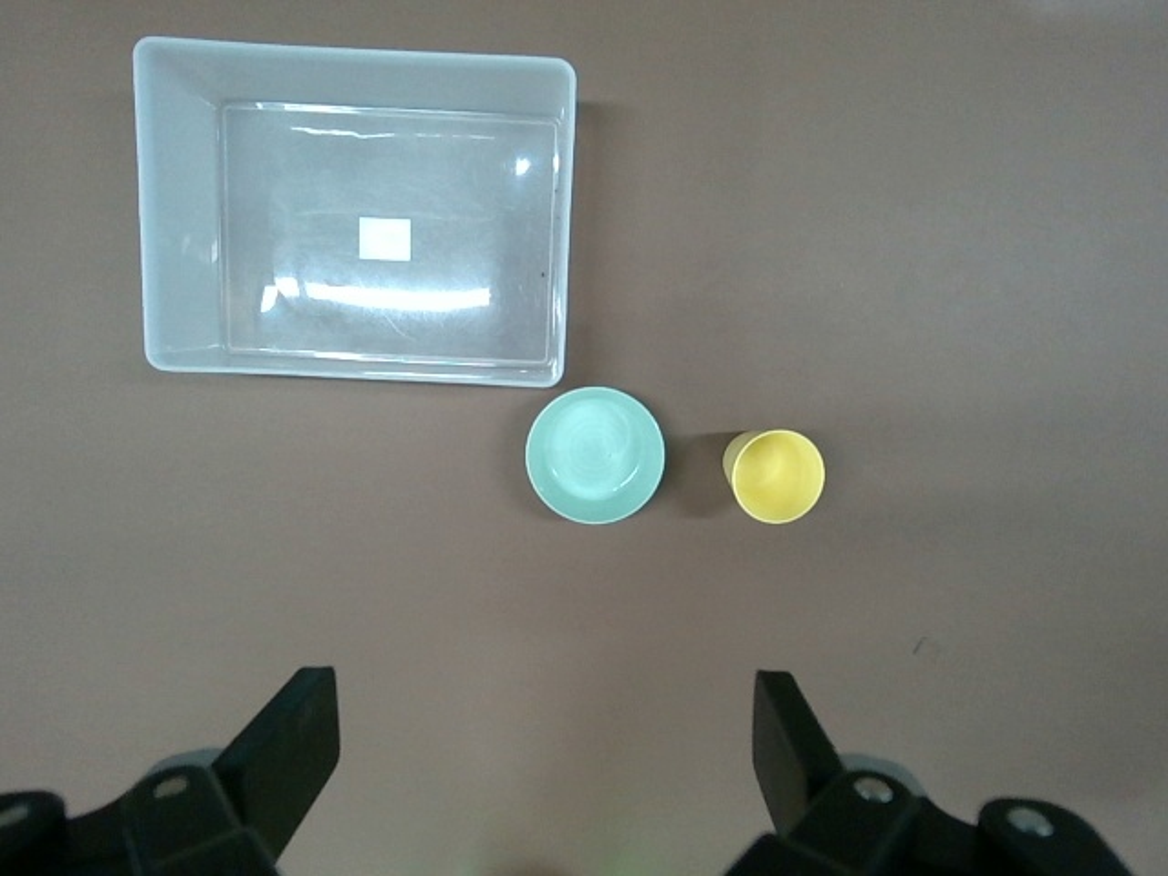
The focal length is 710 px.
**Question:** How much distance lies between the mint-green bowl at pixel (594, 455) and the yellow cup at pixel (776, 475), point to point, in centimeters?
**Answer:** about 16.4 cm

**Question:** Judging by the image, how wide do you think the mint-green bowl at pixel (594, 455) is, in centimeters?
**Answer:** about 12.5 cm

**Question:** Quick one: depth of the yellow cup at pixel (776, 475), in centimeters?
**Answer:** about 62.4 cm

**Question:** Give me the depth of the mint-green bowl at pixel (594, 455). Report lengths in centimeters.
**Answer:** about 65.4 cm

